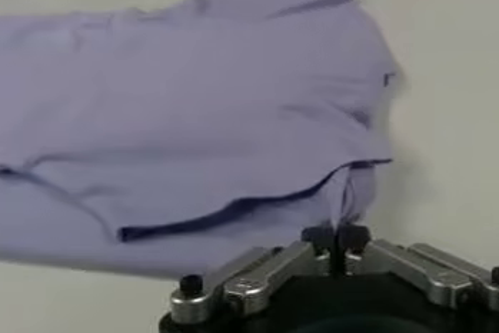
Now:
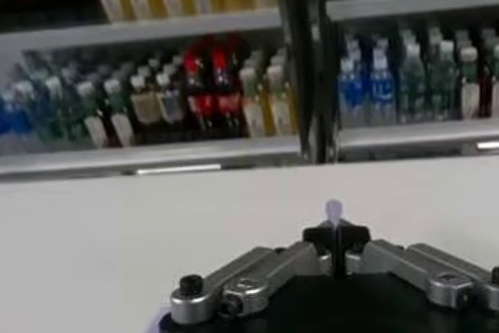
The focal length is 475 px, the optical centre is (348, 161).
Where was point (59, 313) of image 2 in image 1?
[161, 13]
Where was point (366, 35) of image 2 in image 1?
out of view
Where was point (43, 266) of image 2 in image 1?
[147, 0]
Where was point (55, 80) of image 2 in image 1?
out of view
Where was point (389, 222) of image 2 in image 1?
out of view
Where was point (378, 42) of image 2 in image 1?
out of view
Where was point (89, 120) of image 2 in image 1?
out of view
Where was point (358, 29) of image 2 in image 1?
out of view
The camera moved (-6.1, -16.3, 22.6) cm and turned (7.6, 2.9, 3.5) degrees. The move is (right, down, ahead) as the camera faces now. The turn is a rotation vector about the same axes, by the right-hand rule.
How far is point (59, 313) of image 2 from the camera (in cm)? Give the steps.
Same point in image 1: (161, 13)
Lens distortion: small
Corrected for the turn = (161, 13) rotated by (-7.6, -2.9, -3.5) degrees = (132, 89)
Shift in y = 89 - 313 = -224 px
Pixels from centre = 89 - 161 = -72 px
Depth = (focal length * move down - pixels from centre * move ahead) / shift = (475 * (-16.3) - (-72) * 22.6) / (-224) = (-7742.5 - (-1627.2)) / (-224) = -6115.3 / (-224) = 27.3 cm
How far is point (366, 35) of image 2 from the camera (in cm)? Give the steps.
Same point in image 1: out of view, so can't triangulate
Depth by eye ≈ 132.4 cm
